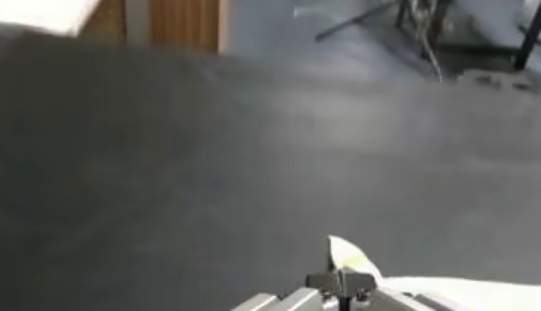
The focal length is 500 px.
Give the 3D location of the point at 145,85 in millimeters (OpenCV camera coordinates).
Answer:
(-89, -51, 371)

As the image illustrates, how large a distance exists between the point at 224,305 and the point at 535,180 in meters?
0.238

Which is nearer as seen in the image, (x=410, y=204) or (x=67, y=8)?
(x=410, y=204)

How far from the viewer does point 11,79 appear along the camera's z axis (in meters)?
0.358

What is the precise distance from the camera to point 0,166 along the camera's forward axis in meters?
0.291

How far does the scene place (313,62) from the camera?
2.126 meters

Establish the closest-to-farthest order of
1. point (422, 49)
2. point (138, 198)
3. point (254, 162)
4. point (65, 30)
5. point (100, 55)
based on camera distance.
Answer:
1. point (138, 198)
2. point (254, 162)
3. point (100, 55)
4. point (65, 30)
5. point (422, 49)

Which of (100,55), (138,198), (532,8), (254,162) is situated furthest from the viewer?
(532,8)

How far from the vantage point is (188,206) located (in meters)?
0.282

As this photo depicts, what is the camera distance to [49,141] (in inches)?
12.28

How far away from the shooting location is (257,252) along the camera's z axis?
0.260 m

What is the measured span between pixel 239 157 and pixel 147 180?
58mm

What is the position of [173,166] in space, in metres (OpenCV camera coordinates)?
(-0.058, 0.007, 0.306)

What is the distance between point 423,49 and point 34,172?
2.212 meters

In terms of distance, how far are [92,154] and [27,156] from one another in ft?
0.114

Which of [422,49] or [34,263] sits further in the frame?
[422,49]

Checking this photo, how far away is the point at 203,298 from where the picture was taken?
236mm

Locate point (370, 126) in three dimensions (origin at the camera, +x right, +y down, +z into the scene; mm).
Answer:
(75, -22, 363)

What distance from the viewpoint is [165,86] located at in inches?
14.70

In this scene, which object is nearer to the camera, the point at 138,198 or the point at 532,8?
the point at 138,198

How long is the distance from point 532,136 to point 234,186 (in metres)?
0.246

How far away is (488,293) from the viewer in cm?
24.9

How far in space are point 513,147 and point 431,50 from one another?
1.974 m
